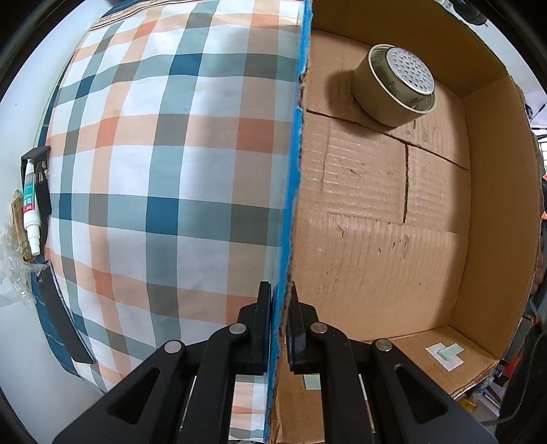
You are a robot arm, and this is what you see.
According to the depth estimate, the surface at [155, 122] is 151 millimeters from the camera.
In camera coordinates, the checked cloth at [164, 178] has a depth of 167 millimeters.
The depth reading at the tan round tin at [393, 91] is 119 millimeters.
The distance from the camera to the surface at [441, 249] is 178 millimeters.
